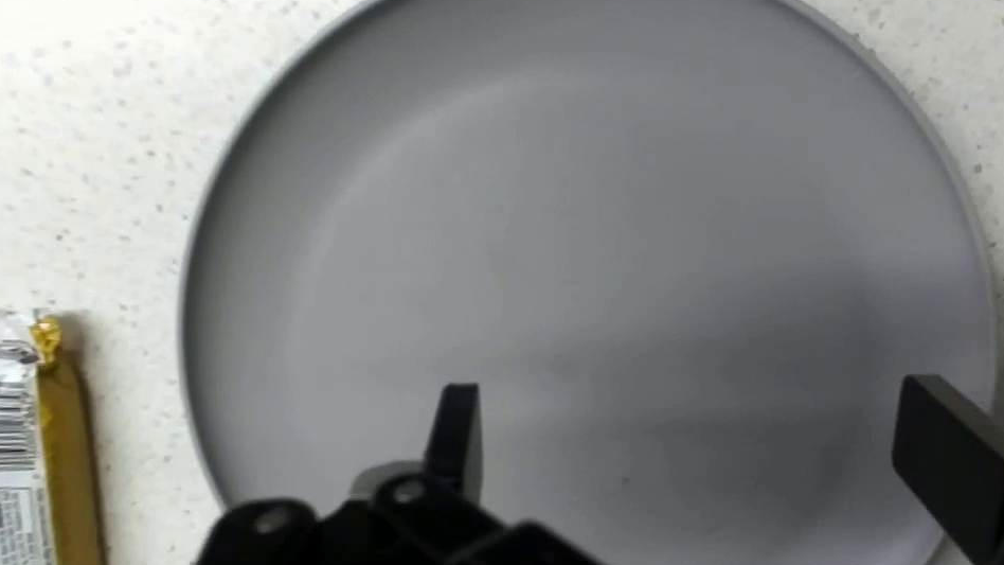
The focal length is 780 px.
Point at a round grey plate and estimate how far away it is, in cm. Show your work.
Location: (601, 162)
Edges: (212, 184), (994, 332)
Span in the image = sqrt((994 - 212)^2 + (332 - 184)^2) = 796 px
Real span ≈ 26.2 cm
Distance = focal length * real span / span in the image = 780 * 26.2 / 796 = 25.7 cm
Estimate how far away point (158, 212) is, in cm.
26.8
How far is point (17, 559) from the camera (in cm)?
28.1
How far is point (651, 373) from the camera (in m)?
0.267
